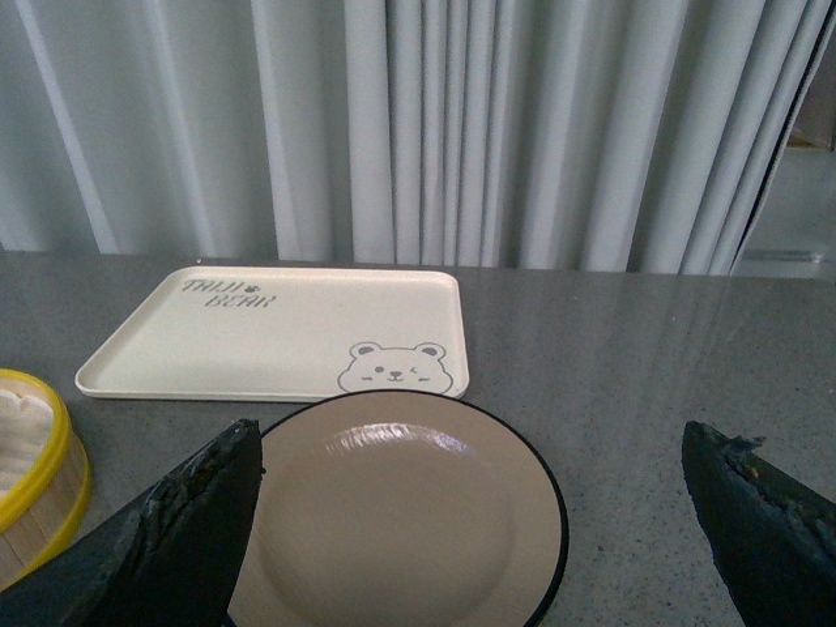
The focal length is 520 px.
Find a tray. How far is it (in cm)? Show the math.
Pixel: (218, 333)
Opposite edges: (115, 331), (462, 337)
Apparent size = sqrt((462 - 115)**2 + (337 - 331)**2) = 347 px
Physical size ~ 37.7 cm
Depth = focal length * physical size / apparent size = 520 * 37.7 / 347 = 56.5 cm
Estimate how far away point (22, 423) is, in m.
0.389
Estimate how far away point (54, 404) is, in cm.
37.0
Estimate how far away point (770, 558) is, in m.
0.077
